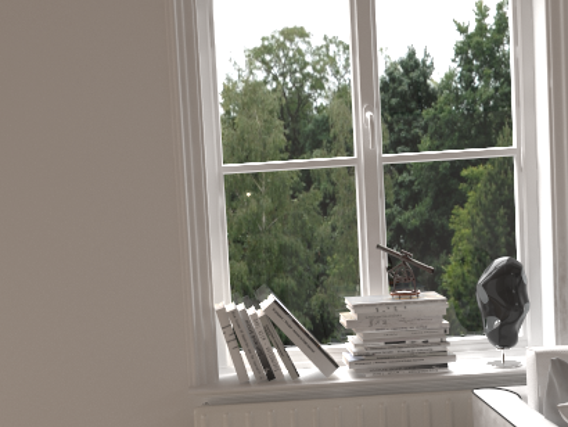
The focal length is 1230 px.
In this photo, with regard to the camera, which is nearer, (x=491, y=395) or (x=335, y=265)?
(x=491, y=395)

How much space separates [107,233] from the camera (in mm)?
3732

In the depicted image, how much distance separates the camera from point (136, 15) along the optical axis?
3.71m

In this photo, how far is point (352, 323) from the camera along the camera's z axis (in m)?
3.79

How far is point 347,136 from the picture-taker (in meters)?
3.99

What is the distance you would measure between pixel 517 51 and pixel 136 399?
1630 mm

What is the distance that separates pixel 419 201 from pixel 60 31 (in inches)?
49.7

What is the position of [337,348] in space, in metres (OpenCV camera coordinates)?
(0.17, 0.44, 4.00)

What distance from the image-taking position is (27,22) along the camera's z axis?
3680 millimetres

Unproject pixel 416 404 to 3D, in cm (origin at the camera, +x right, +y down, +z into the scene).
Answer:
(40, 58, 376)

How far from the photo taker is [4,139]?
3.69 meters

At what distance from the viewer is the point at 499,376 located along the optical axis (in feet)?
12.4

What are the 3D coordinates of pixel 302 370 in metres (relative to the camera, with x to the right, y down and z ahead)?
(0.06, 0.51, 3.94)

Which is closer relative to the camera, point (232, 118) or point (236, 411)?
point (236, 411)

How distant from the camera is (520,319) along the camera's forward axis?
3.90 m

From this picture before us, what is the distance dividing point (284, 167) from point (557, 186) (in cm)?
84

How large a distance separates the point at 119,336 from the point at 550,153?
1438 mm

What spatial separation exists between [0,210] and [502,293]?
5.07 ft

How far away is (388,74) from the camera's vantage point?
3993 mm

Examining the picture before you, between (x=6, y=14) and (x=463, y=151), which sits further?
(x=463, y=151)

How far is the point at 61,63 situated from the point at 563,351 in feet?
5.54
